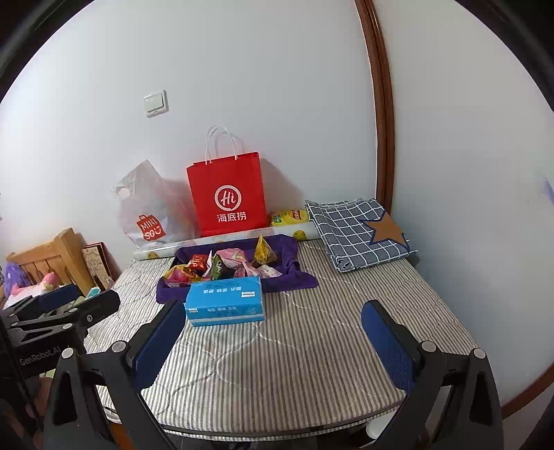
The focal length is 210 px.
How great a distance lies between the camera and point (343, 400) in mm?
244

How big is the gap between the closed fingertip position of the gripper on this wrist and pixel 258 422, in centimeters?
25.1

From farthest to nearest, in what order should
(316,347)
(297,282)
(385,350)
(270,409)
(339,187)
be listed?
(339,187)
(297,282)
(316,347)
(270,409)
(385,350)

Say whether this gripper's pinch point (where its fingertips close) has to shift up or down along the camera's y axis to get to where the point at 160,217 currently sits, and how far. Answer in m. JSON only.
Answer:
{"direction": "up", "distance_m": 0.110}

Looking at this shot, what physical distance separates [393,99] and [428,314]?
69.8 centimetres

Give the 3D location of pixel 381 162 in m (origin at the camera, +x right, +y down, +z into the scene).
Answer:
(0.412, -0.298, 0.704)

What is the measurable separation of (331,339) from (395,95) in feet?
2.57

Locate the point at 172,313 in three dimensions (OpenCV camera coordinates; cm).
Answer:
(-5.1, 3.7, 9.4)

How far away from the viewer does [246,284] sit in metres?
0.43

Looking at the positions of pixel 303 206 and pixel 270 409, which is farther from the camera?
pixel 303 206

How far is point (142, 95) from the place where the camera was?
523 mm

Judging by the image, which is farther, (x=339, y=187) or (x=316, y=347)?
(x=339, y=187)

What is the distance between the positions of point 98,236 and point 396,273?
1.22m

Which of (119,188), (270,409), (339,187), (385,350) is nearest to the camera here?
(385,350)

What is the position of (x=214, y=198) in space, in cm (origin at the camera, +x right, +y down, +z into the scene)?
(-18.6, -13.3, 64.9)

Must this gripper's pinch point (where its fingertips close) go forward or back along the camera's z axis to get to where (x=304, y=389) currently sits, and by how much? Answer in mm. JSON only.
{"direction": "forward", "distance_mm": 141}

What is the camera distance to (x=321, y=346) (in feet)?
1.12

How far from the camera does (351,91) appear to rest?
58.8 centimetres

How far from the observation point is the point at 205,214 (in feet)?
2.22

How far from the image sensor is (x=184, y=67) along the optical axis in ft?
1.64

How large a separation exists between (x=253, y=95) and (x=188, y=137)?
265 mm

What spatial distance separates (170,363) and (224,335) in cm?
12.5

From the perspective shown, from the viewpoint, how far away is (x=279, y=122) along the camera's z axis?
25.26 inches

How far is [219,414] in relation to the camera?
23.6cm

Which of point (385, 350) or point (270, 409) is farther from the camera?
point (270, 409)

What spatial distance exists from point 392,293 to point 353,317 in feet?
0.42

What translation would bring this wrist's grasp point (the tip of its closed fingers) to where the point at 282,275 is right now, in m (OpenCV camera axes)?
(0.020, 0.050, 0.396)
